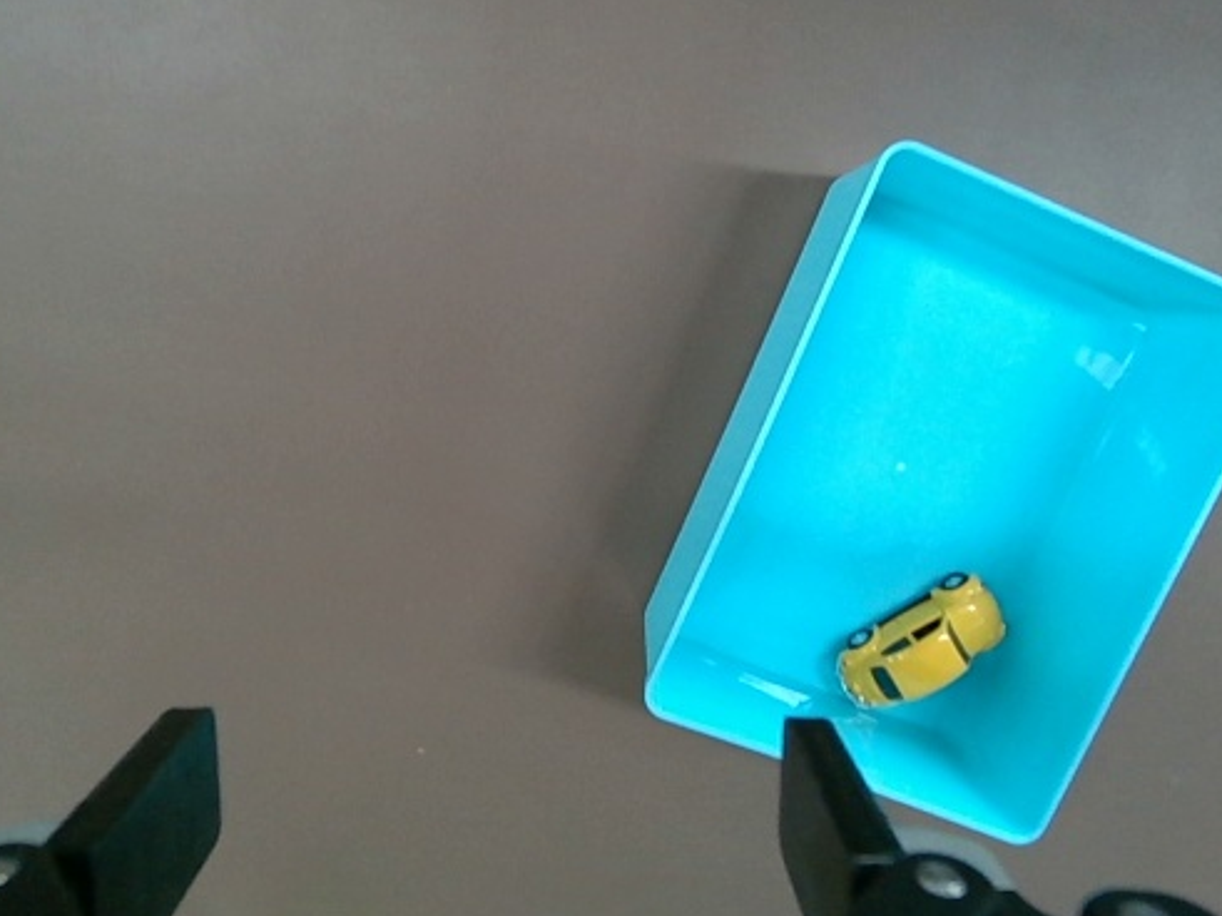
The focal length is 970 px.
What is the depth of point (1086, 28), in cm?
55.7
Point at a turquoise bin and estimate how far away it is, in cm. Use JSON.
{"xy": [999, 389], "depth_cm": 58.5}
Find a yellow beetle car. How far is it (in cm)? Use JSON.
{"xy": [909, 655], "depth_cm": 56.9}
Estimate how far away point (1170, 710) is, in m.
0.626
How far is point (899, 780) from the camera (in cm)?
52.7
